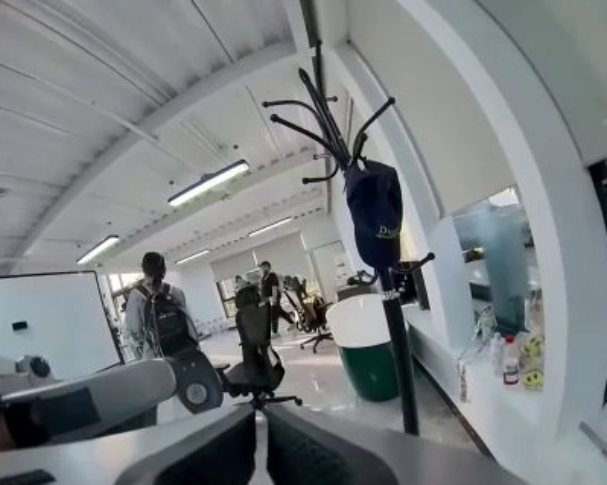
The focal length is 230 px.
I'm checking: point <349, 236> further than 20 feet from the camera? True or false? False
Let me know the depth of point <265, 245>. Roughly is fine. Around 14 feet
Along the viewing direction, how far away is point <238, 171>? Roughly is fine. Around 9 feet
